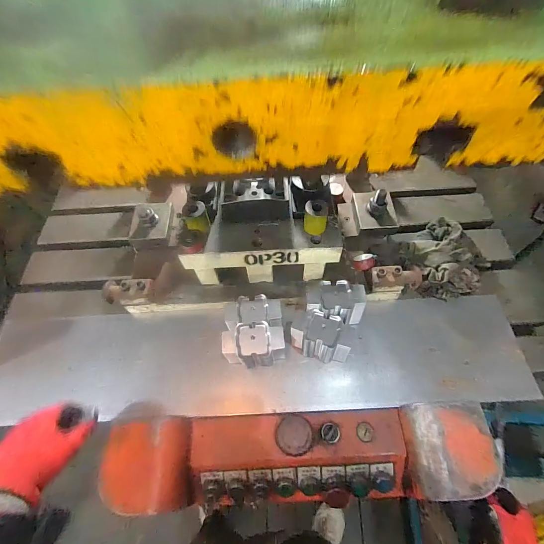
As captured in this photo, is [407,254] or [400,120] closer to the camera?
[400,120]

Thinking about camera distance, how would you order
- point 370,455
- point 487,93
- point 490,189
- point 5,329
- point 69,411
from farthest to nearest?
point 490,189
point 5,329
point 370,455
point 69,411
point 487,93

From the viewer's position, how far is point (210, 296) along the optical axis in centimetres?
62.4

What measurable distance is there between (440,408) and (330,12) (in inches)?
21.41

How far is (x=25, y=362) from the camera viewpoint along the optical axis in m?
0.595

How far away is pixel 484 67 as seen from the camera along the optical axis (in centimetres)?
18.5

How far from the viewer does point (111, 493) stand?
44.8 cm

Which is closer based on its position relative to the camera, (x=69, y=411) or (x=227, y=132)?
(x=227, y=132)

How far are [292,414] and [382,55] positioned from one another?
1.666 feet

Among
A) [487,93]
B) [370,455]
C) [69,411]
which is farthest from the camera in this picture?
[370,455]

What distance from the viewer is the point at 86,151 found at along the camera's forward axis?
0.226 m

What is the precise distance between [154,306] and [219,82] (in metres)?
0.515

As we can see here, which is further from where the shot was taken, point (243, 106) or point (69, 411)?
point (69, 411)

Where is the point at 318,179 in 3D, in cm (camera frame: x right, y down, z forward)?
(8.7, -17.0, 57.4)

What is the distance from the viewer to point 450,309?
61.6 centimetres

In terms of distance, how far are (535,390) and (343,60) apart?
25.28 inches

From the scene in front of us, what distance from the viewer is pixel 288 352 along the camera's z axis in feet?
1.910

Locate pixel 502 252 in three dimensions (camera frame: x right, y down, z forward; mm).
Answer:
(533, -45, 720)

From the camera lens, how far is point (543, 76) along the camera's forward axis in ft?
0.624

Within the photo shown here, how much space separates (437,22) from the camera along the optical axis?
20.4 cm

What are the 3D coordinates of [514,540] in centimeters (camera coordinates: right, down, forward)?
(30.9, 34.2, 39.7)

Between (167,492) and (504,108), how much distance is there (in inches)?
24.05

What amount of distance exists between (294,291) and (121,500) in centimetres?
42.9
